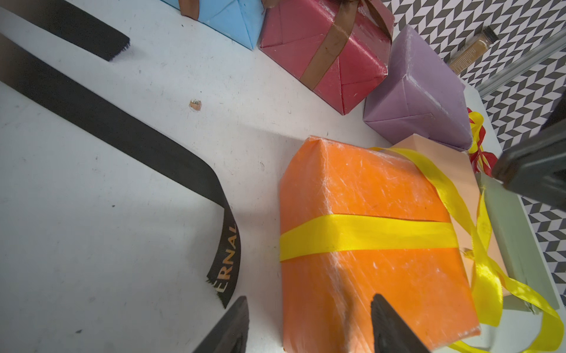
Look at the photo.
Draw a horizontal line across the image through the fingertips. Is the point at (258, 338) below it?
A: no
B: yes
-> B
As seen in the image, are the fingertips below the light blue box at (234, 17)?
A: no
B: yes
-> B
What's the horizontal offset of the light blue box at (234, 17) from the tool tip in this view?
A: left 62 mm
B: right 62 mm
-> A
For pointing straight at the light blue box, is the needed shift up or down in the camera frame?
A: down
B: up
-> B
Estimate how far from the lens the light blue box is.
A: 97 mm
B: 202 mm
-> B
